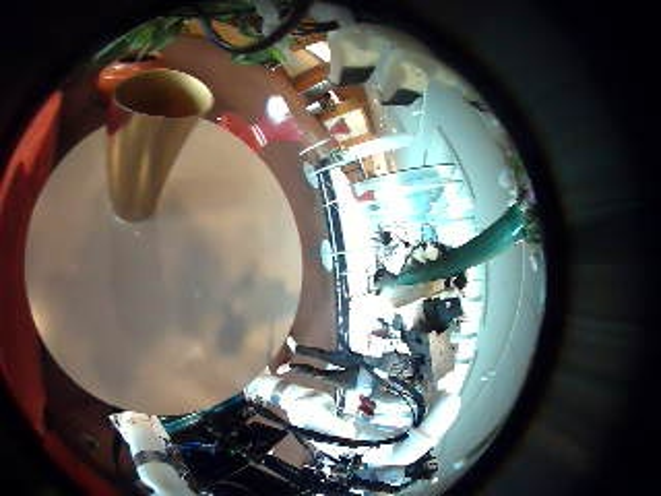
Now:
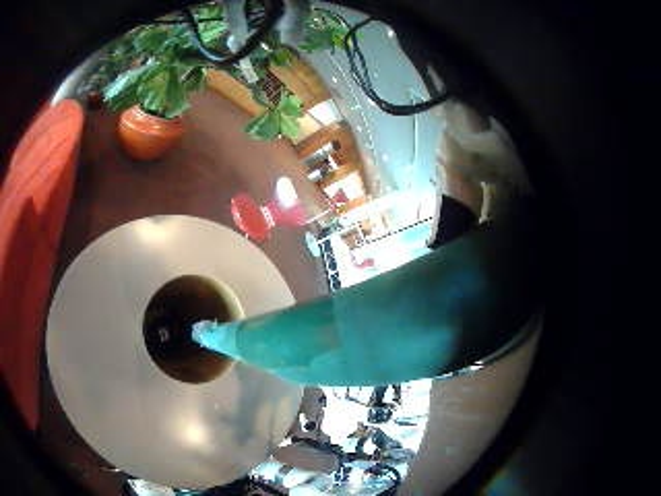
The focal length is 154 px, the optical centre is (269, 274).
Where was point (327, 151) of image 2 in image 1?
[327, 85]
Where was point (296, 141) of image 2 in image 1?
[292, 74]
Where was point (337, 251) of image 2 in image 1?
[337, 182]
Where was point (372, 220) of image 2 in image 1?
[376, 158]
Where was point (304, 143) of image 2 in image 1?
[302, 77]
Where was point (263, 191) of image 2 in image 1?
[254, 117]
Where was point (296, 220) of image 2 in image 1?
[290, 136]
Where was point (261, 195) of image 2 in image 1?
[252, 121]
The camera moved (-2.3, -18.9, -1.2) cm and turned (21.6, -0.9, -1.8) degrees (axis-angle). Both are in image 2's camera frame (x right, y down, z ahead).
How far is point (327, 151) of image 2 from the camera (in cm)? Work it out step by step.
Match in image 1: (327, 85)
Lens distortion: too large to triangulate
Estimated depth ≈ 527.6 cm
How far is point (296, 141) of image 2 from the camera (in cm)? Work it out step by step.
Match in image 1: (292, 74)
Lens distortion: too large to triangulate
Estimated depth ≈ 571.4 cm
